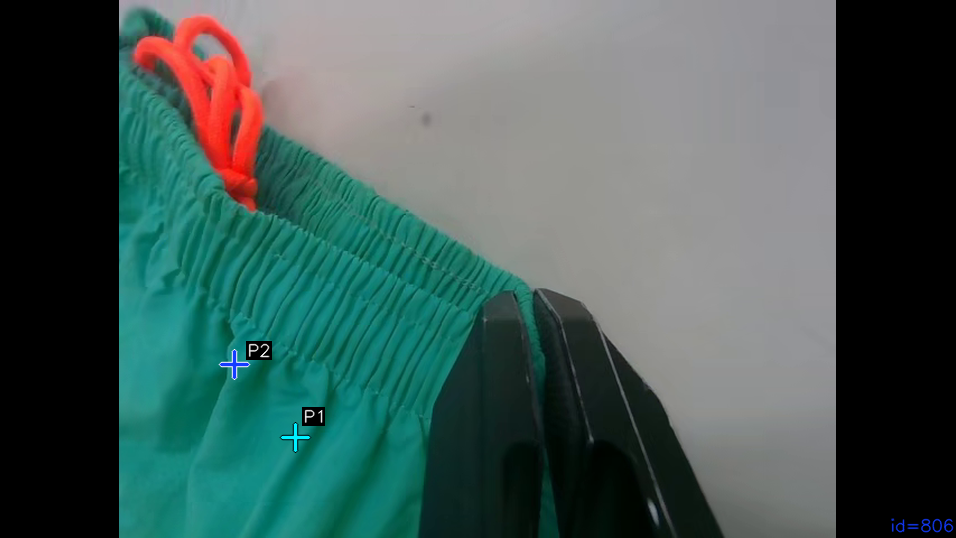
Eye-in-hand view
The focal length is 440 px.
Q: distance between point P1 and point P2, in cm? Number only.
2.0
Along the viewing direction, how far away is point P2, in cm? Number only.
9.4
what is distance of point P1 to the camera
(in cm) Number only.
9.3
